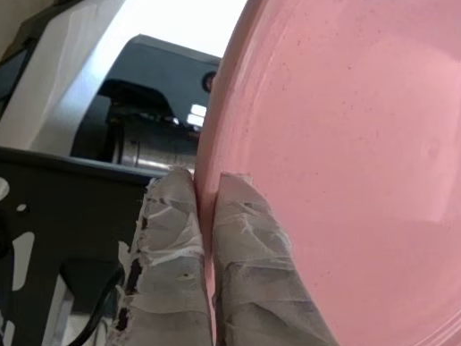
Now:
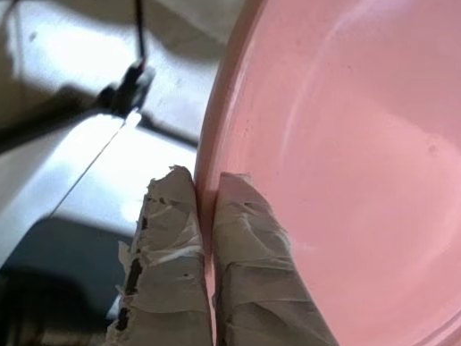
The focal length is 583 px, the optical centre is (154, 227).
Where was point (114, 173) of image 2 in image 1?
[180, 3]
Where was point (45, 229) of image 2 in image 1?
[132, 50]
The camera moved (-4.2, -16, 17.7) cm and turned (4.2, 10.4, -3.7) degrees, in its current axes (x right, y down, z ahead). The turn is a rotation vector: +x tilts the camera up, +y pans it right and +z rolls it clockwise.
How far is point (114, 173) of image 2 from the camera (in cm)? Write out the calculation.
Match in image 1: (180, 3)
Lens distortion: small
Without the rotation = (180, 3) rotated by (-4.2, -10.4, 3.7) degrees = (87, 48)
Parallax in y = 48 - 173 = -125 px
Pixels from centre = 48 - 227 = -179 px
Depth = (focal length * move down - pixels from centre * move ahead) / parallax = (583 * (-16) - (-179) * 17.7) / (-125) = (-9328 - (-3168.3)) / (-125) = -6159.7 / (-125) = 49.3 cm
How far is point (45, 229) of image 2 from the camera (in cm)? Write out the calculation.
Match in image 1: (132, 50)
Lens distortion: small
Without the rotation = (132, 50) rotated by (-4.2, -10.4, 3.7) degrees = (36, 88)
Parallax in y = 88 - 229 = -141 px
Pixels from centre = 88 - 227 = -139 px
Depth = (focal length * move down - pixels from centre * move ahead) / parallax = (583 * (-16) - (-139) * 17.7) / (-141) = (-9328 - (-2460.3)) / (-141) = -6867.7 / (-141) = 48.7 cm
